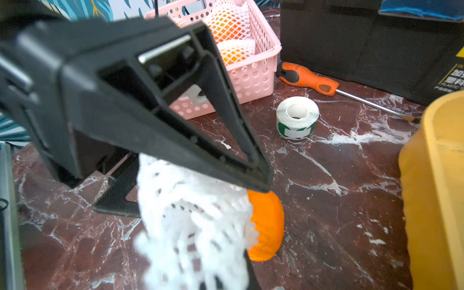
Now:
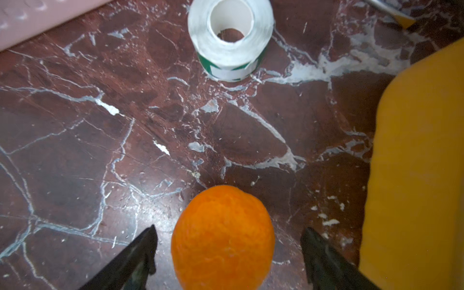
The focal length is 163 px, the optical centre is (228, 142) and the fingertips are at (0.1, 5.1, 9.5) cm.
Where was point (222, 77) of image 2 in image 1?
[290, 136]
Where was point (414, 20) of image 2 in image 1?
[414, 117]
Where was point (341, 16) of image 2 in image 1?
[362, 114]
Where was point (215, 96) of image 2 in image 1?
[285, 146]
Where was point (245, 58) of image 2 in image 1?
[304, 125]
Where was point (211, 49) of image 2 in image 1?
[286, 121]
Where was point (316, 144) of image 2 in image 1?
[355, 180]
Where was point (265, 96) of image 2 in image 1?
[316, 149]
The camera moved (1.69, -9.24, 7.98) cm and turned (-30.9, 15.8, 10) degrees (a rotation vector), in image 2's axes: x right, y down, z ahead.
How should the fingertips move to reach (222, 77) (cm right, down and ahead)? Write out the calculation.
In image 1: (290, 136)
Lens distortion: small, but non-square pixels can throw off triangulation
Depth by eye ≈ 12.2 cm
Right of the camera ≈ -0.4 cm
Down from the camera ≈ -4.5 cm
Offset = (right, down, depth) - fingertips = (-0.4, -4.5, 12.2) - (0.1, 5.1, 9.5) = (-0.5, -9.6, 2.7) cm
If I closed now, would that point be between the fingertips? no
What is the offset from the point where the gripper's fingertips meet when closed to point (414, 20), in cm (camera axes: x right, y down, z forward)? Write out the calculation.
In image 1: (414, 117)
Lens distortion: small
Without the rotation = (414, 117) rotated by (30.9, -15.8, -10) degrees = (355, -4)
Parallax in x = 355 - 414 = -59 px
Pixels from centre = 355 - 228 = 127 px
Depth = (focal length × move right - pixels from centre × move ahead) / parallax = (163 × 1.69 - 127 × 7.98) / (-59) = (275.47 - 1013.46) / (-59) = -737.99 / (-59) = 12.5 cm
Right of the camera ≈ 14.3 cm
Down from the camera ≈ -8.7 cm
Offset = (right, down, depth) - fingertips = (14.3, -8.7, 12.5) - (0.1, 5.1, 9.5) = (14.2, -13.8, 3.0) cm
If I closed now, would that point be between the fingertips? no
